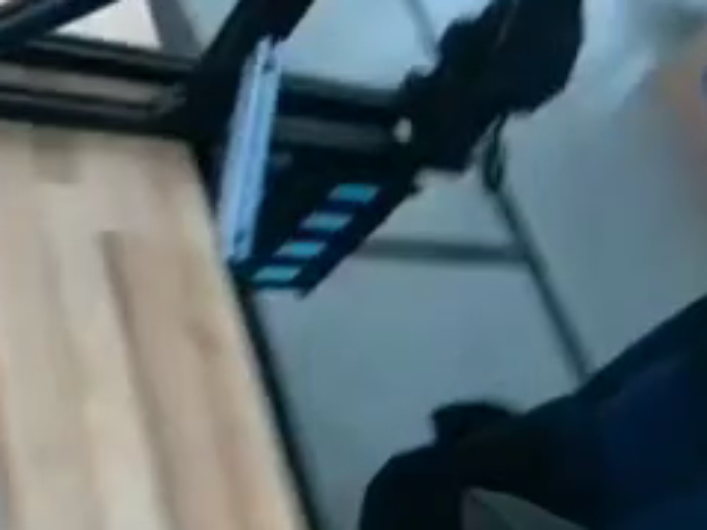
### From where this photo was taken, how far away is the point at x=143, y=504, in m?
0.547 metres

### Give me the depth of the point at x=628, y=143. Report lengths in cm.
306.0 centimetres

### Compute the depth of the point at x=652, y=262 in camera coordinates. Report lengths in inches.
109.0 inches

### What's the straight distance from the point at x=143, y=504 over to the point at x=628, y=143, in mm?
2714 millimetres

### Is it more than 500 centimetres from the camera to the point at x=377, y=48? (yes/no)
no

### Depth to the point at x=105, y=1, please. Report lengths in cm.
59.2 centimetres

